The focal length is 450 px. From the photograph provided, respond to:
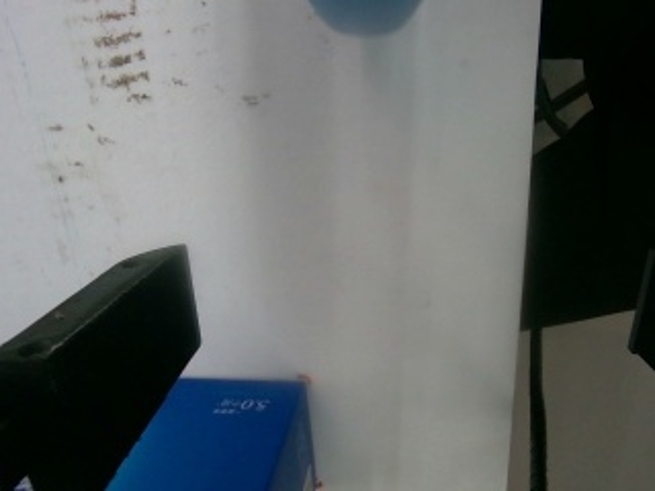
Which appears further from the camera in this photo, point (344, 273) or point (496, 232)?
point (344, 273)

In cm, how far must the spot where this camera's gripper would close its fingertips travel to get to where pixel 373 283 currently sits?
17.7

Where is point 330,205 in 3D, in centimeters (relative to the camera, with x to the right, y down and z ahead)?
(0.3, -2.5, 27.8)

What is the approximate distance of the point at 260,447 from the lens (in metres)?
0.257

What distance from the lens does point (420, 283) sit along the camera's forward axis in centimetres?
28.3

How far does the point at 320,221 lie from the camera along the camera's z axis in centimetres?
28.2

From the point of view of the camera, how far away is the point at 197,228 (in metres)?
0.296

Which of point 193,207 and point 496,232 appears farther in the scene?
point 193,207

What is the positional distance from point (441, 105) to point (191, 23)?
149 millimetres

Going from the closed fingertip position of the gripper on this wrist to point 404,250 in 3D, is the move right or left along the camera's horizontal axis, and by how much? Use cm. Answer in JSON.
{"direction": "right", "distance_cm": 2.9}

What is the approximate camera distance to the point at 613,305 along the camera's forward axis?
369 millimetres

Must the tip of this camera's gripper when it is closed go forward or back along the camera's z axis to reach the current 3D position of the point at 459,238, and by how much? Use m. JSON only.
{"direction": "forward", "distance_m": 0.159}

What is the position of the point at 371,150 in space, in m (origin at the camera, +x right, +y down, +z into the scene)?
(0.027, -0.057, 0.264)

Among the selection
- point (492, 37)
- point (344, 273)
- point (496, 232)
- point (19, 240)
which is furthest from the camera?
point (19, 240)

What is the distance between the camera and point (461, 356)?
0.294 metres

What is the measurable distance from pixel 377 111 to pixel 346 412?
0.686 ft

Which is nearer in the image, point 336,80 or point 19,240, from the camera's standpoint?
point 336,80

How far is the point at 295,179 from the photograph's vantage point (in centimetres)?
27.6

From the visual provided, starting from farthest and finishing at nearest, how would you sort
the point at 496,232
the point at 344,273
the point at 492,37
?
1. the point at 344,273
2. the point at 496,232
3. the point at 492,37

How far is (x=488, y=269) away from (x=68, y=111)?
0.277m

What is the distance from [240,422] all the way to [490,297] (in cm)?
17.5

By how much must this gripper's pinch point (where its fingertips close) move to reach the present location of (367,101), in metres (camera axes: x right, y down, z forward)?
(0.003, -0.091, 0.144)

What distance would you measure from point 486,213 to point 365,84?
10.5 cm

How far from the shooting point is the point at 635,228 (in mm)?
344

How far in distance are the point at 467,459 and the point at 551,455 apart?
91.2cm

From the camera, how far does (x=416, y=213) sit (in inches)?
10.66

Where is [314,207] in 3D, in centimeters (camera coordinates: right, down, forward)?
(-0.8, -2.4, 28.0)
